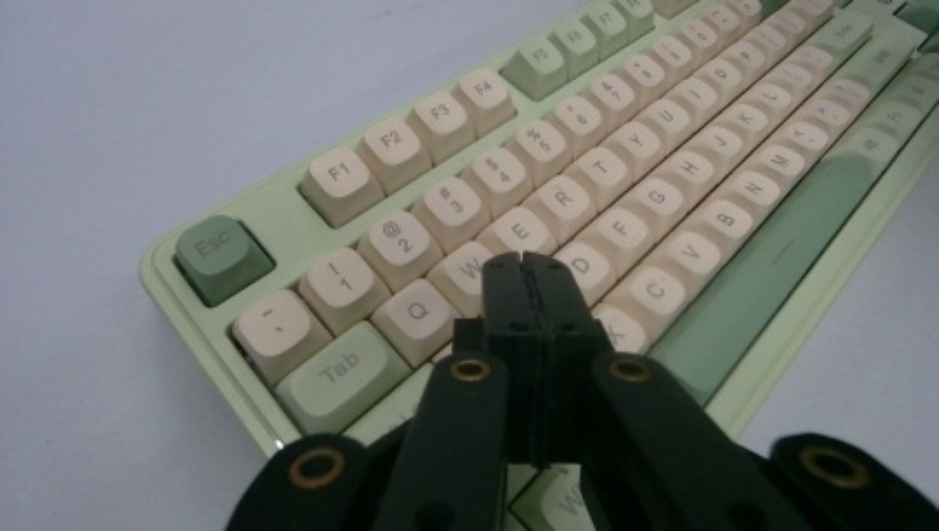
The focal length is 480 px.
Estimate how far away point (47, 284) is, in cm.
15.4
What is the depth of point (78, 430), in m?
0.131
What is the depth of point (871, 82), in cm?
19.0
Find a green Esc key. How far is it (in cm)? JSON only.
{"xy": [222, 259], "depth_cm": 11.9}
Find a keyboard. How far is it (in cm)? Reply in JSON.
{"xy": [685, 147], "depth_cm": 16.6}
